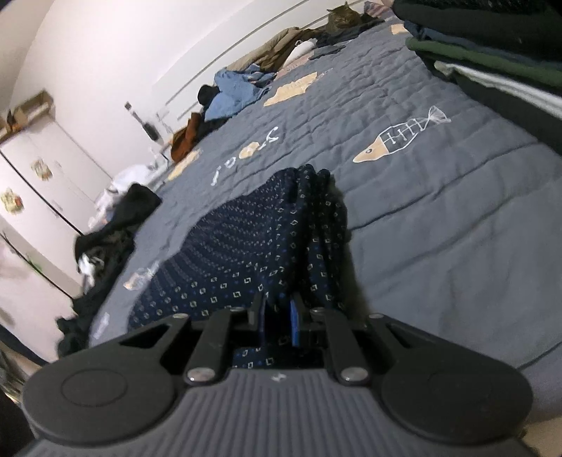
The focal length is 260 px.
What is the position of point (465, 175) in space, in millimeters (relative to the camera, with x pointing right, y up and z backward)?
(171, 55, -189)

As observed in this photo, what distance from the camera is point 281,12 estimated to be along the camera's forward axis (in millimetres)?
1239

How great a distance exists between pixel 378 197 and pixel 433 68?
0.294 metres

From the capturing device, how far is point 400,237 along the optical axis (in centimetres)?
20.2

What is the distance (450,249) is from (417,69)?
15.63 inches

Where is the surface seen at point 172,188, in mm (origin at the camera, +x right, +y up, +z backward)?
(-367, 166, -850)

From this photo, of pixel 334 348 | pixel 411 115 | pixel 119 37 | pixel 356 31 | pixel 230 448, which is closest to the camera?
pixel 230 448

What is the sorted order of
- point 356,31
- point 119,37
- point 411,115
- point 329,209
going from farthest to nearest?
point 119,37, point 356,31, point 411,115, point 329,209

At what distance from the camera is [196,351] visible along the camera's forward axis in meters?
0.065

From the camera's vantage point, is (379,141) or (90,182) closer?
(379,141)

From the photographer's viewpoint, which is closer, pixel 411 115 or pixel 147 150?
pixel 411 115

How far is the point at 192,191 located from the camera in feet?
2.199

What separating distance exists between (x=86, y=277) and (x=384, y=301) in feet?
2.911

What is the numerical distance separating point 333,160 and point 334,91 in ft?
0.906

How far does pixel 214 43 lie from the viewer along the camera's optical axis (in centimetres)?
142.4

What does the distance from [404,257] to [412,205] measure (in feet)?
0.181

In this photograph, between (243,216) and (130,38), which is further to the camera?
(130,38)

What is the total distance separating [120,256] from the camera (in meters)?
0.654

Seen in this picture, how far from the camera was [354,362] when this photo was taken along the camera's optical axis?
61mm

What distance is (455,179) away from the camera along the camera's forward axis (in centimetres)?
19.5

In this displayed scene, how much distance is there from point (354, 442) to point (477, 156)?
0.263 meters

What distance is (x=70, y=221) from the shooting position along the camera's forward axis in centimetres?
180.3

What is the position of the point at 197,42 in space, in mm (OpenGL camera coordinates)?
(-573, 1381, -1422)
